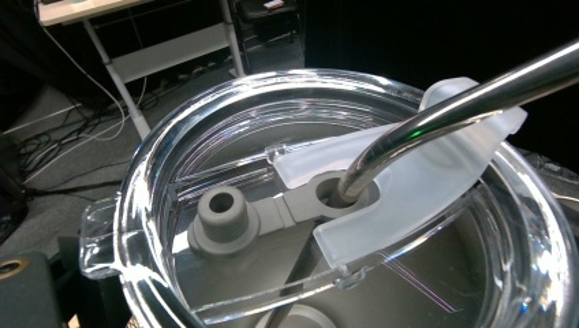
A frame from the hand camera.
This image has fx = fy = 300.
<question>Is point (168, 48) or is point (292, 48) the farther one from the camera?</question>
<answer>point (292, 48)</answer>
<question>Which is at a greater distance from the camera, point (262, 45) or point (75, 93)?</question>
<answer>point (262, 45)</answer>
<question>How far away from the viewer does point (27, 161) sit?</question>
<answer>roughly 1.78 meters</answer>
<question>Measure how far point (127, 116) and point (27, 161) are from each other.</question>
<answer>roughly 0.62 meters</answer>
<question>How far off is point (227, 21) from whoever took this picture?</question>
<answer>roughly 1.95 meters</answer>
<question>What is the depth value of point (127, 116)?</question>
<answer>roughly 2.03 meters</answer>
